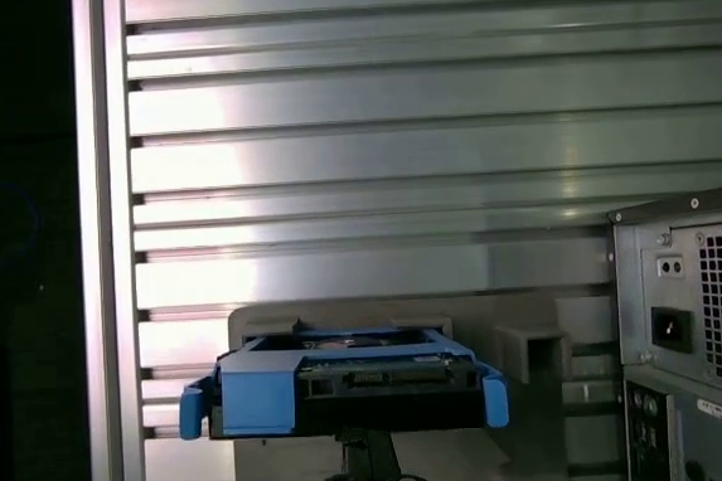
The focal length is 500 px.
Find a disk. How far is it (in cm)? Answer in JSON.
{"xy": [345, 385], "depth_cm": 18.1}
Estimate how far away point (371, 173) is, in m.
0.34
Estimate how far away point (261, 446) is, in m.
0.32
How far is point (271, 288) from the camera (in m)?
0.34
